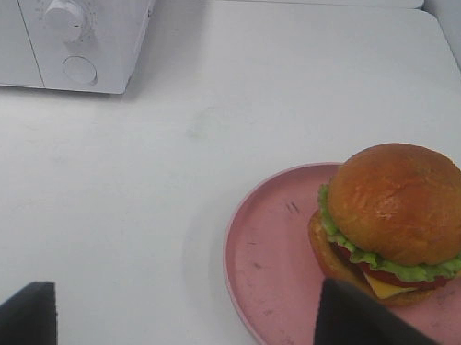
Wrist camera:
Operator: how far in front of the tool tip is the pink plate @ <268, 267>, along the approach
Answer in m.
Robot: Approximately 0.234 m
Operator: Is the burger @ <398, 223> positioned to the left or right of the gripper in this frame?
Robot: Right
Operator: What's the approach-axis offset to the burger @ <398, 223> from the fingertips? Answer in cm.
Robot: Approximately 16.0 cm
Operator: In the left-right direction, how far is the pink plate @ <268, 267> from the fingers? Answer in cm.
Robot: Right 7.3 cm
